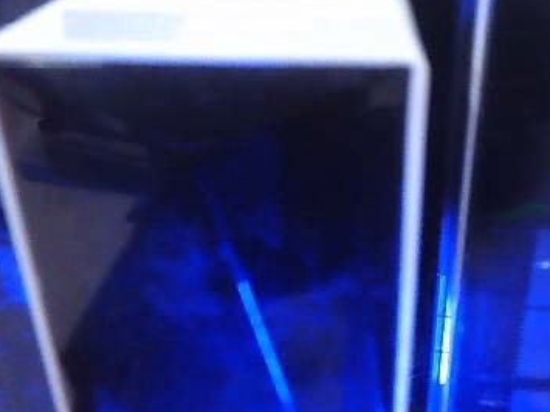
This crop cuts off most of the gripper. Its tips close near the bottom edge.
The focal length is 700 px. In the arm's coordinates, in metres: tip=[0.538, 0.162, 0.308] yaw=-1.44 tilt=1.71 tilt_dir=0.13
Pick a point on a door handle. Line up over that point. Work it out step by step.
Door handle: at (213, 225)
Where the gripper would land: (256, 401)
Offset right in the picture ≈ 0.003 m
Offset up in the picture ≈ -0.025 m (as if seen from straight overhead; perspective puts the point's pixel above the landing spot)
Picture right, in the arm's axes = (cos(yaw), sin(yaw)) = (cos(-1.44), sin(-1.44)) = (0.130, -0.991)
Picture up, in the arm's axes = (-sin(yaw), cos(yaw)) = (0.991, 0.130)
Move = offset right × picture right + offset up × picture up = 0.003 × (0.130, -0.991) + (-0.025) × (0.991, 0.130) = (-0.024, -0.006) m
Goal = tip + move = (0.538, 0.162) + (-0.024, -0.006) = (0.514, 0.156) m
Length of the move = √((-0.024)² + (-0.006)²) = 0.025 m
Lined up before the move (within 0.02 m)? 0.025 ≥ 0.02, so no
